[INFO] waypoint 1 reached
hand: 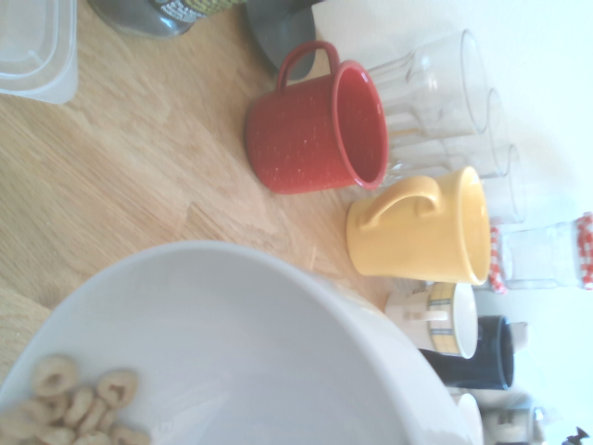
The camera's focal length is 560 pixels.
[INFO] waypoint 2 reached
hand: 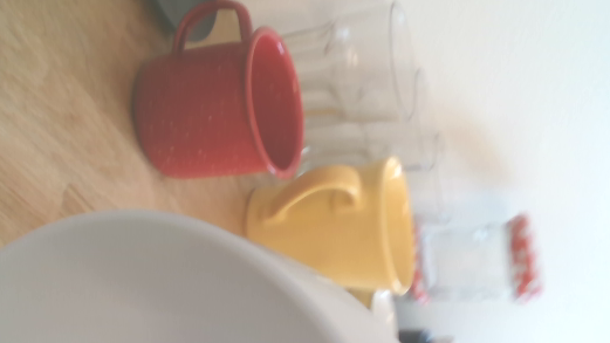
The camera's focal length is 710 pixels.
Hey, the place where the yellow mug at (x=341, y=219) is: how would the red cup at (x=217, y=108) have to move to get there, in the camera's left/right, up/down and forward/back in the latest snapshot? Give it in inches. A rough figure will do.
Right 3 in, down 3 in, forward 5 in.

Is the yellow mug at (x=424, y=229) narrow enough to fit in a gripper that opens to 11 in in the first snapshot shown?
Yes.

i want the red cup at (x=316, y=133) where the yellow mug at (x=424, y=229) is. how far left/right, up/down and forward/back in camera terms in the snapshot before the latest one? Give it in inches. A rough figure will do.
Right 4 in, down 2 in, forward 4 in.

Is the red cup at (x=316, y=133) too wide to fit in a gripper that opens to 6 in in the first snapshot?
No.

